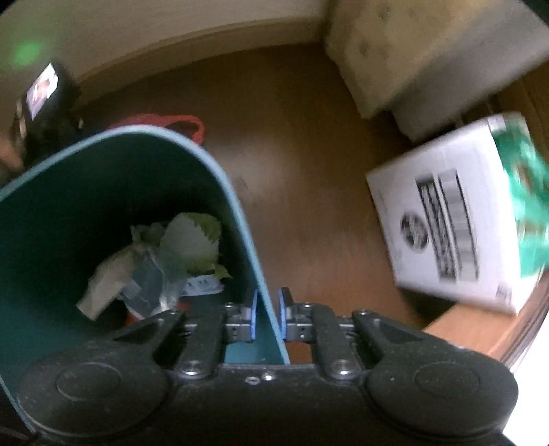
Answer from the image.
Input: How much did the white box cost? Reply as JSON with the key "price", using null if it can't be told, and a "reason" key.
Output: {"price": null, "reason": "The photo does not show what the box cost."}
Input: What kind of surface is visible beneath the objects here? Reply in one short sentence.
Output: It is a smooth brown floor.
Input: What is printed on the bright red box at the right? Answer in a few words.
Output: The box is white, not red.
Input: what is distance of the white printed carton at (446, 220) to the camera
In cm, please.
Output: 26.8 centimetres
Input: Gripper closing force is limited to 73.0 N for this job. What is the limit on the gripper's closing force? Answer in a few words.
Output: 73.0 N
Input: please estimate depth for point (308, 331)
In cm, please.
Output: 8.8 centimetres
